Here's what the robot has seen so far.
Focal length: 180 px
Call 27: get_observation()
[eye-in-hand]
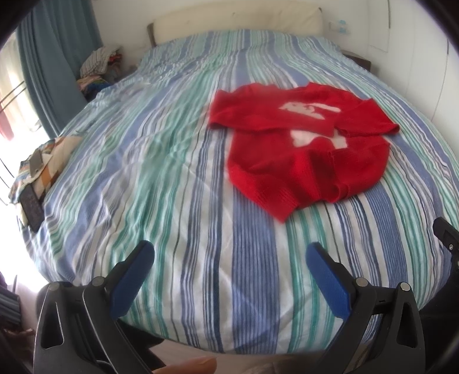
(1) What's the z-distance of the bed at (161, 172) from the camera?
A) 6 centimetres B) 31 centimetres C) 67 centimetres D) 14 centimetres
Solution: B)
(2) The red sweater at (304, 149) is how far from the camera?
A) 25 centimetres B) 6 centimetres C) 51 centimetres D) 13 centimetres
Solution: A)
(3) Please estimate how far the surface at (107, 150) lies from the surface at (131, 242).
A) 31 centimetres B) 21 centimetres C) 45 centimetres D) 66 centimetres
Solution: A)
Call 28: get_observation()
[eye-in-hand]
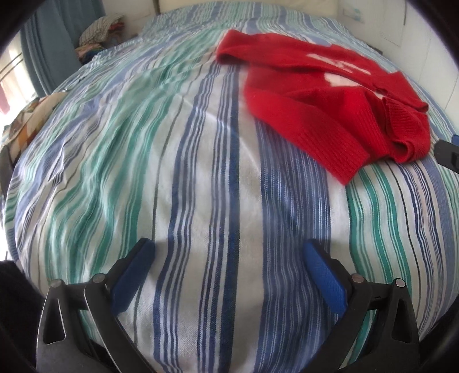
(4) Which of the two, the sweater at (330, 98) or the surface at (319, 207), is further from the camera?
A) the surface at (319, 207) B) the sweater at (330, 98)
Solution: B)
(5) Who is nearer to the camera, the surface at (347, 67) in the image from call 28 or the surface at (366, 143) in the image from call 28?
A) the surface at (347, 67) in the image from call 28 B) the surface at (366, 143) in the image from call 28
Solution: B)
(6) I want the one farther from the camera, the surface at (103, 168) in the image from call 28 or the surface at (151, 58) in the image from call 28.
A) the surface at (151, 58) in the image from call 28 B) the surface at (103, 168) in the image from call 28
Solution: A)
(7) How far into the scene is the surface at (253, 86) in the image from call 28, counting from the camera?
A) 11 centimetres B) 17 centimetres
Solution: B)
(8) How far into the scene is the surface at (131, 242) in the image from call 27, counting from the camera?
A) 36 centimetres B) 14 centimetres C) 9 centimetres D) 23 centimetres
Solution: D)
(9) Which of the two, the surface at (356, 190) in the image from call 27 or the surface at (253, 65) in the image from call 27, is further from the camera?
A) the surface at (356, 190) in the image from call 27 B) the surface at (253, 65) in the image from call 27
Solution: B)
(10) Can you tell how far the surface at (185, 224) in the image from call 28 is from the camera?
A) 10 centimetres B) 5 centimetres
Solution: A)
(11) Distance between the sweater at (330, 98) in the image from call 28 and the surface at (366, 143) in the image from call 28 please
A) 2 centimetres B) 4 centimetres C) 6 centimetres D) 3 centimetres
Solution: C)
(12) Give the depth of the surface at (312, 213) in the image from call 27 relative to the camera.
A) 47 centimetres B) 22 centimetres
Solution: B)
